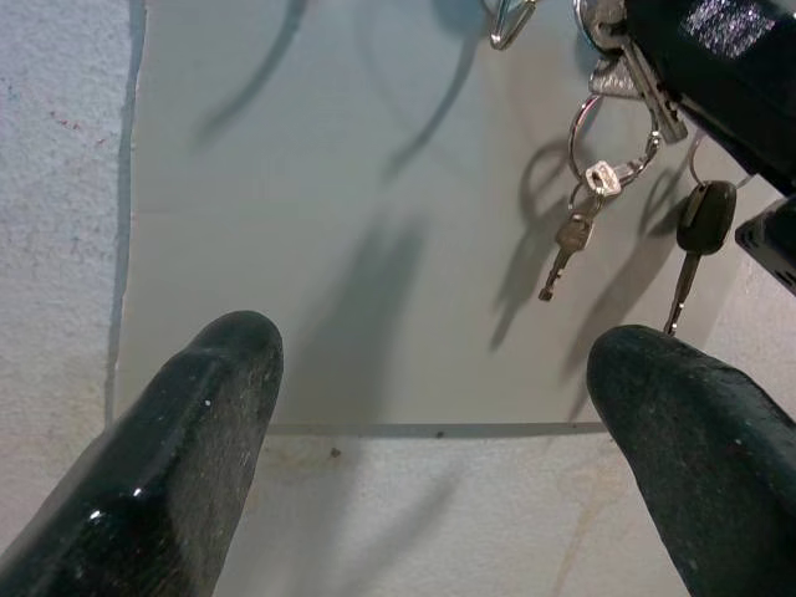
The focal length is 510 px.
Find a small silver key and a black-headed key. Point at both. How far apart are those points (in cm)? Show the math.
Small silver key: pixel (573, 236), depth ≈ 22.0 cm
Black-headed key: pixel (709, 210), depth ≈ 22.9 cm
Gap in the image plane ≈ 6.6 cm
Depth gap = 22.9 - 22.0 = 0.9 cm
Total distance = √(gap in the image plane² + depth gap²) = √(6.6² + 0.9²) = 6.7 cm
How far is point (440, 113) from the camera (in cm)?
19.4
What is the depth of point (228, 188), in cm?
17.8
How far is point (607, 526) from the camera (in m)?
0.355
